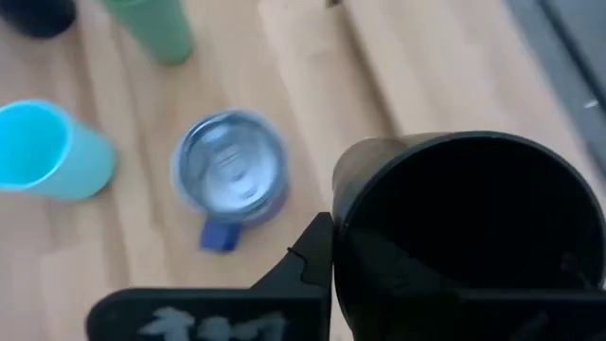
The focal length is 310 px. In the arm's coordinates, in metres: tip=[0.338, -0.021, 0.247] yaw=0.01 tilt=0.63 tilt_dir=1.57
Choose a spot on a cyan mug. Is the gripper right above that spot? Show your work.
Cyan mug: at (39, 141)
Spot straight below the gripper: (310, 245)
Error right in the image ≈ -0.294 m
Error up in the image ≈ 0.104 m
Image right, in the arm's axes = (cos(yaw), sin(yaw)) = (cos(0.01), sin(0.01)) = (1.000, 0.010)
Image up, in the arm's axes = (-sin(yaw), cos(yaw)) = (-0.010, 1.000)
Move = error right · image right + error up · image up = -0.294 · (1.000, 0.010) + 0.104 · (-0.010, 1.000) = (-0.295, 0.101) m
Goal = tip + move = (0.338, -0.021) + (-0.295, 0.101) = (0.043, 0.080) m
Distance to move = √((-0.295)² + 0.101²) = 0.312 m
Lined up (within 0.02 m)? 0.312 ≥ 0.02, so no
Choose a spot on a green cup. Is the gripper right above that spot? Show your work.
Green cup: at (152, 18)
Spot straight below the gripper: (310, 245)
Error right in the image ≈ -0.163 m
Error up in the image ≈ 0.218 m
Image right, in the arm's axes = (cos(yaw), sin(yaw)) = (cos(0.01), sin(0.01)) = (1.000, 0.010)
Image up, in the arm's axes = (-sin(yaw), cos(yaw)) = (-0.010, 1.000)
Move = error right · image right + error up · image up = -0.163 · (1.000, 0.010) + 0.218 · (-0.010, 1.000) = (-0.165, 0.216) m
Goal = tip + move = (0.338, -0.021) + (-0.165, 0.216) = (0.173, 0.195) m
Distance to move = √((-0.165)² + 0.216²) = 0.272 m
Lined up (within 0.02 m)? 0.272 ≥ 0.02, so no
